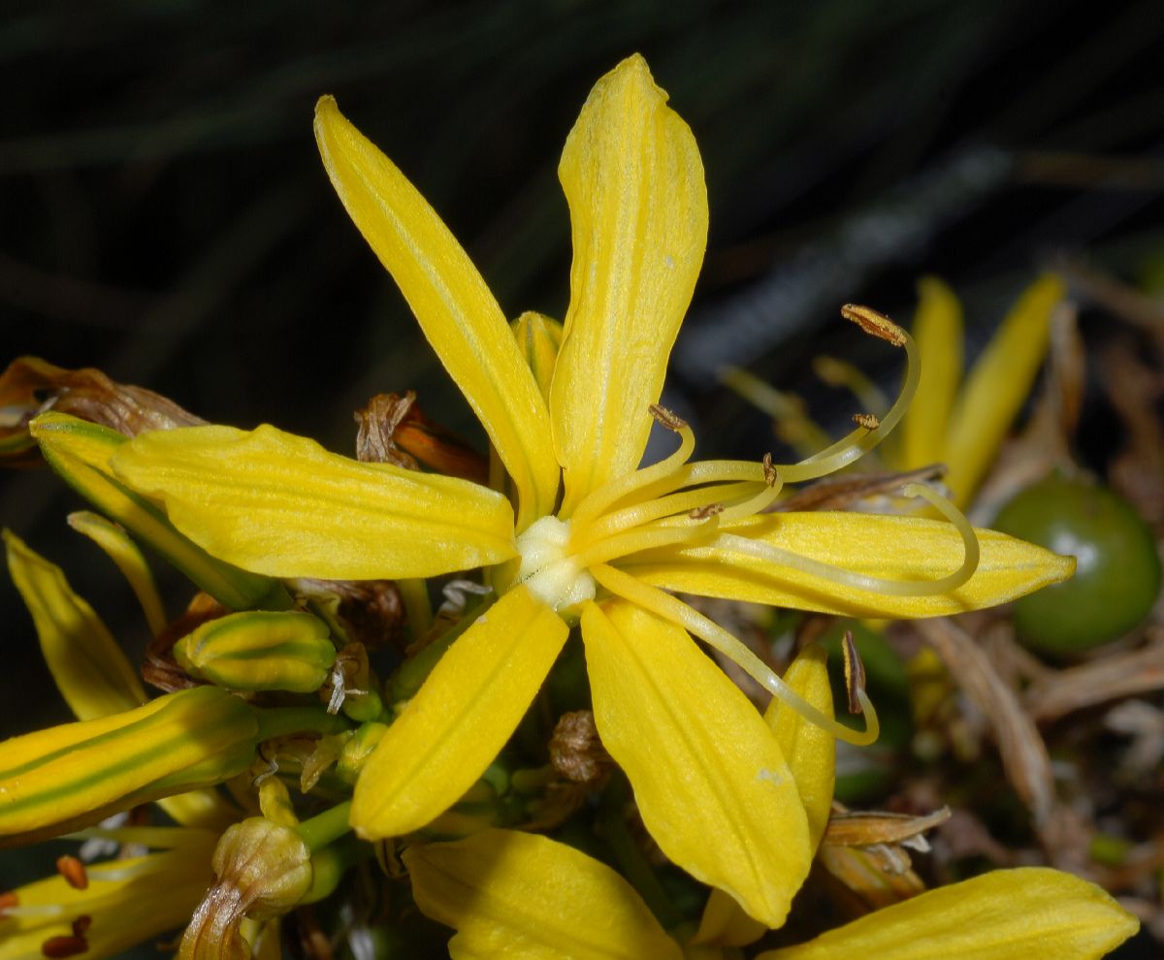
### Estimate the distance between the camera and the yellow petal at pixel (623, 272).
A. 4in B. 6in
A.

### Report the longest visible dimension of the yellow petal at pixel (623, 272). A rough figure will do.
1in

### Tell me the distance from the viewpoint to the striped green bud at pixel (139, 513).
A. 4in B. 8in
A.

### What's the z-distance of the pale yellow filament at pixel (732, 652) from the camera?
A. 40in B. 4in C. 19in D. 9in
B.

